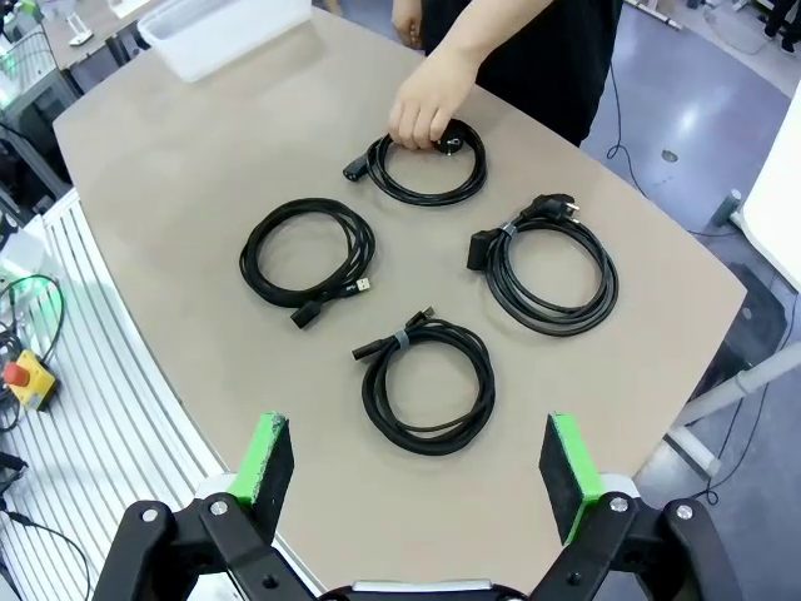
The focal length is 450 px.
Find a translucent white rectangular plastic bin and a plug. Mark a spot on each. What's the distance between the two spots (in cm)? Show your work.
Translucent white rectangular plastic bin: pixel (198, 36), depth ≈ 62.0 cm
Plug: pixel (482, 238), depth ≈ 48.3 cm
Gap across the image ≈ 58.5 cm
Depth gap = 62.0 − 48.3 = 13.7 cm
Distance = √(gap across the image² + depth gap²) = √(58.5² + 13.7²) = 60.1 cm
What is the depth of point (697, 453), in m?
1.149
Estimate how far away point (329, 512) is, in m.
0.401
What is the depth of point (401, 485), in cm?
40.9
